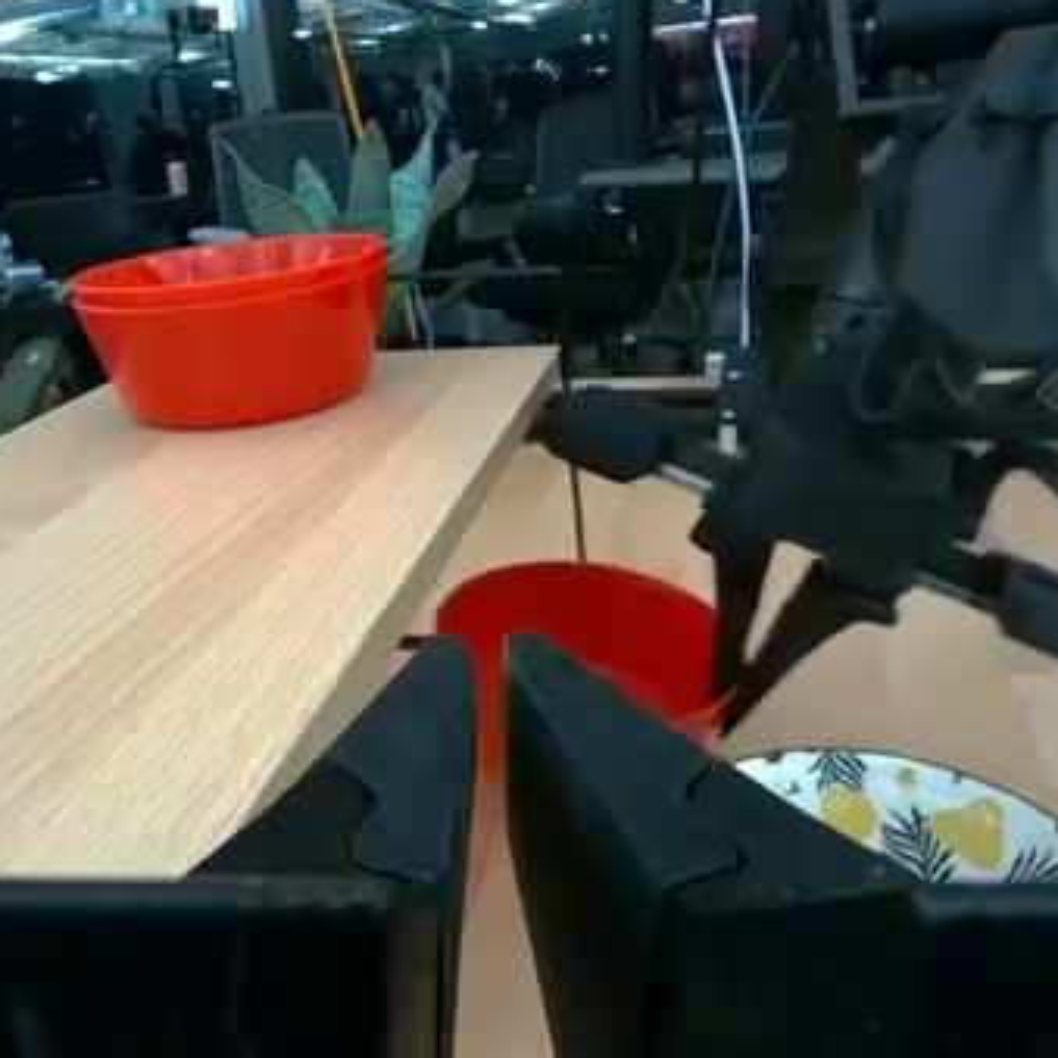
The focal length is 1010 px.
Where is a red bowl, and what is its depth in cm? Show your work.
Position in the image: (232, 360)
Edges: (106, 367), (372, 335)
Apparent size = sqrt((372 - 106)^2 + (367 - 335)^2) = 268 px
Physical size ≈ 9.9 cm
Distance = focal length * physical size / apparent size = 1010 * 9.9 / 268 = 37.3 cm
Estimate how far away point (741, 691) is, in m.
0.373
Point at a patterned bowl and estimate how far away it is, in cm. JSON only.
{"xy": [953, 825], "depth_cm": 28.3}
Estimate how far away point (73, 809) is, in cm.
17.1
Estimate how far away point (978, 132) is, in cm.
25.1
